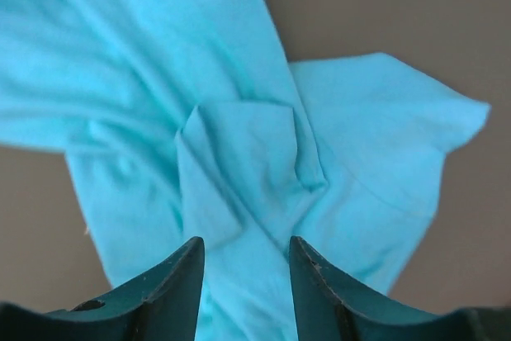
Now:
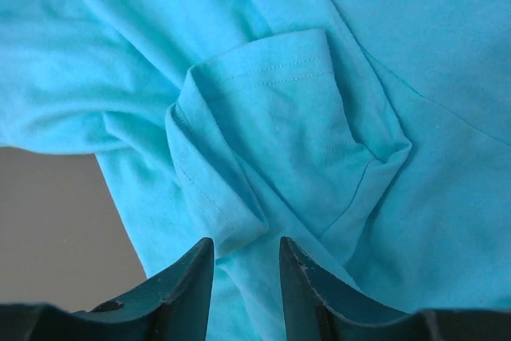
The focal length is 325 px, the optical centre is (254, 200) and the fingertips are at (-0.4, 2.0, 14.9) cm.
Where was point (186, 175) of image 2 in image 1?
[190, 188]
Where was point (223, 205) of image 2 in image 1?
[214, 211]
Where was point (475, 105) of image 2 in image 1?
[357, 165]
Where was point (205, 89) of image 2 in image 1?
[206, 125]
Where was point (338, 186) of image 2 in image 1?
[283, 205]
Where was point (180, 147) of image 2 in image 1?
[188, 166]
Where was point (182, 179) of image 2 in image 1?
[186, 190]
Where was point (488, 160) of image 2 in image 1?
[357, 197]
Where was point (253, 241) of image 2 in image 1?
[230, 240]
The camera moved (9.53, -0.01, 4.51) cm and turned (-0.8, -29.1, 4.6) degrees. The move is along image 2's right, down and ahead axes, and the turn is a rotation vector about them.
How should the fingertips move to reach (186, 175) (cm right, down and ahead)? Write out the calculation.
Same point in image 1: (190, 188)
Lens distortion: small
With the camera's turn undone = (190, 188) rotated by (0.8, 29.1, -4.6) degrees = (358, 181)
Disparity in x = 358 - 186 = 172 px
Pixels from centre = 358 - 254 = 104 px
Depth = (focal length * move right - pixels from centre * move ahead) / disparity = (325 * 9.53 - 104 * 4.51) / 172 = (3097.25 - 469.04) / 172 = 2628.21 / 172 = 15.3 cm
Right of the camera = (x - centre x) * depth / focal length = (186 - 254) * 15.3 / 325 = -3.2 cm
Down from the camera = (y - centre y) * depth / focal length = (175 - 200) * 15.3 / 325 = -1.2 cm
Offset = (right, down, depth) - fingertips = (-3.2, -1.2, 15.3) - (-0.4, 2.0, 14.9) = (-2.8, -3.2, 0.4) cm
Between the fingers? no
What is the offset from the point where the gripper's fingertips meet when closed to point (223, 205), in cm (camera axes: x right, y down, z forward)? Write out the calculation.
Same point in image 1: (214, 211)
Lens distortion: small
With the camera's turn undone = (214, 211) rotated by (0.8, 29.1, -4.6) degrees = (387, 203)
Disparity in x = 387 - 223 = 164 px
Pixels from centre = 387 - 254 = 133 px
Depth = (focal length * move right - pixels from centre * move ahead) / disparity = (325 * 9.53 - 133 * 4.51) / 164 = (3097.25 - 599.83) / 164 = 2497.42 / 164 = 15.2 cm
Right of the camera = (x - centre x) * depth / focal length = (223 - 254) * 15.2 / 325 = -1.4 cm
Down from the camera = (y - centre y) * depth / focal length = (205 - 200) * 15.2 / 325 = 0.2 cm
Offset = (right, down, depth) - fingertips = (-1.4, 0.2, 15.2) - (-0.4, 2.0, 14.9) = (-1.0, -1.8, 0.3) cm
Between the fingers? no
